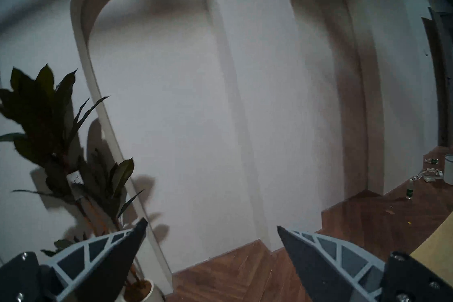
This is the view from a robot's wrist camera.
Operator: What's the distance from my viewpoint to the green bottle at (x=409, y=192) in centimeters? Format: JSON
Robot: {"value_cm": 155.3}
